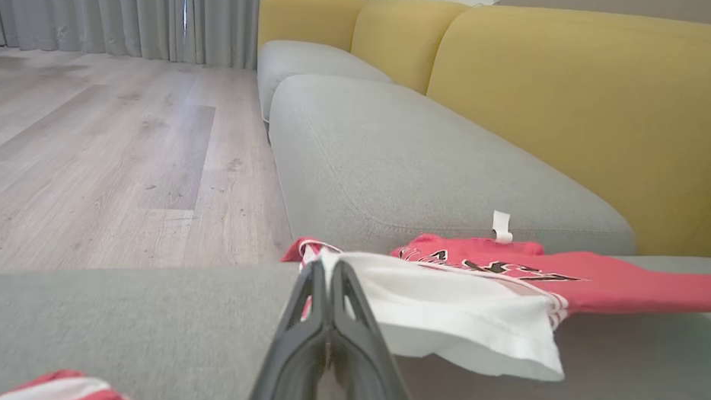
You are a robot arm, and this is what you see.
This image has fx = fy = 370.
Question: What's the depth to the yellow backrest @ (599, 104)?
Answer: 85.6cm

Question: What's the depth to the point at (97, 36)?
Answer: 288.5cm

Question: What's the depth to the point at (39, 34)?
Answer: 273.3cm

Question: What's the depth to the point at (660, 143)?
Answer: 72.5cm

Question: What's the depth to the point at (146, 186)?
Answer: 116.2cm

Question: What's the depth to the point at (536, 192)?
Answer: 67.4cm

